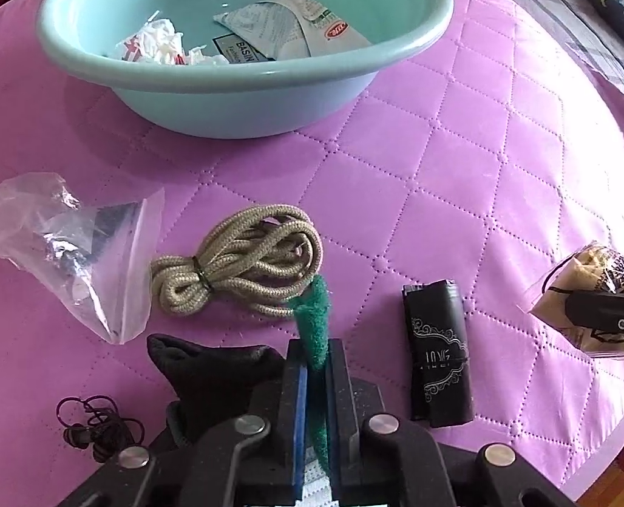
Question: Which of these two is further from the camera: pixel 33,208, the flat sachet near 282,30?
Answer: flat sachet near 282,30

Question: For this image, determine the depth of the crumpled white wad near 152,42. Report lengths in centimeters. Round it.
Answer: 20

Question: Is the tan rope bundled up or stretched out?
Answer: Bundled up

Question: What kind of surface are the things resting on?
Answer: A quilted purple cover

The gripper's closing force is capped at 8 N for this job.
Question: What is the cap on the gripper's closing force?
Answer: 8 N

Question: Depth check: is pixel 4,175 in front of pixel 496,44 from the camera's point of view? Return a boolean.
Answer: True

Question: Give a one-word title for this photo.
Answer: Tidying

